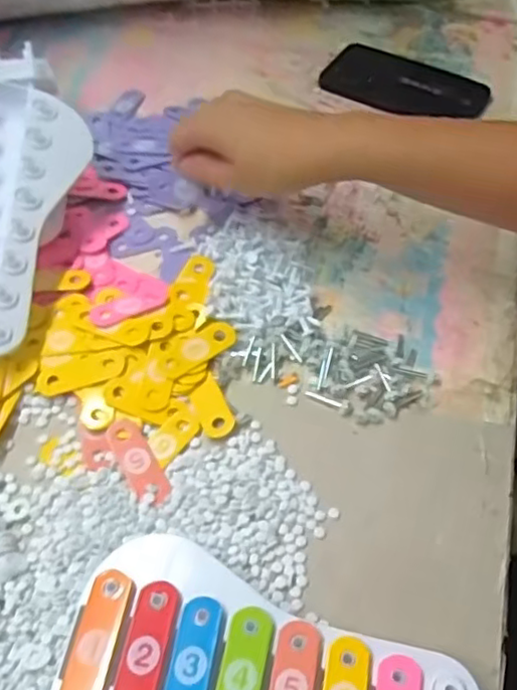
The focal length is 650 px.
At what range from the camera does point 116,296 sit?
52.7 centimetres

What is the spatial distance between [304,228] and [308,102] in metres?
0.18

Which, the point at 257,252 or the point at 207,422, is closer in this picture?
the point at 207,422

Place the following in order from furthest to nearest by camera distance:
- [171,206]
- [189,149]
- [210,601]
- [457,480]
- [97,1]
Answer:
[97,1], [171,206], [189,149], [457,480], [210,601]

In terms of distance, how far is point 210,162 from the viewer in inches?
20.03

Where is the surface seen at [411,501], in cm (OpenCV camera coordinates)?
(10.3, 10.5, 41.4)

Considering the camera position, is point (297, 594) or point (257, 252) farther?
point (257, 252)

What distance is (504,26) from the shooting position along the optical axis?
2.529 feet

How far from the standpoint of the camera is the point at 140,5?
773 mm

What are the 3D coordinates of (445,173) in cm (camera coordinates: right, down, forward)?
(12.6, -11.2, 44.4)

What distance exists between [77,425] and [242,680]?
22.0 cm

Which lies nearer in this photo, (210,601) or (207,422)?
(210,601)

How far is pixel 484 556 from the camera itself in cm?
38.6

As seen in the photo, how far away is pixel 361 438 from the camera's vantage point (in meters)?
0.45

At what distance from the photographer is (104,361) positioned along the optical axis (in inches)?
19.06

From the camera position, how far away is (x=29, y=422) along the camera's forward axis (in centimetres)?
47.5

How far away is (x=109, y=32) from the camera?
0.76m

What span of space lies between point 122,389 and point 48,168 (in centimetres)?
19.5

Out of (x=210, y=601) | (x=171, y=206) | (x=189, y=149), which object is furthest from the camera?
(x=171, y=206)

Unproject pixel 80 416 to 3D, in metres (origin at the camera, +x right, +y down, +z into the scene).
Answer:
(-0.125, 0.054, 0.468)

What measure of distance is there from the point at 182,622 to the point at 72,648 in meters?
0.06

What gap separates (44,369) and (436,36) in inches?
22.61
